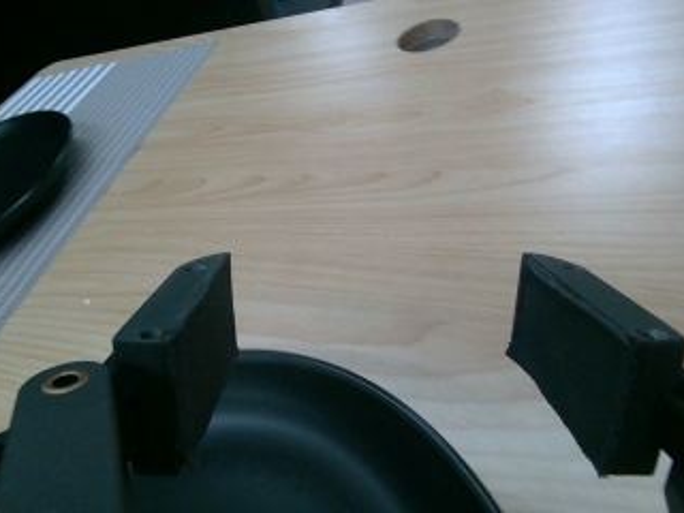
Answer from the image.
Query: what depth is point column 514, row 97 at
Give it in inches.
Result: 11.1 in
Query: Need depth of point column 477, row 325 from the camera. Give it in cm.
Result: 19.8 cm
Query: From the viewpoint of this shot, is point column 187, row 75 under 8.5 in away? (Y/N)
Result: N
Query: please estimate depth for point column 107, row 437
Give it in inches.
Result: 2.1 in
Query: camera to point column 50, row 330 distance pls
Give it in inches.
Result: 11.2 in
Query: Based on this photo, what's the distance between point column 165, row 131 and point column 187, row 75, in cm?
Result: 9.7 cm
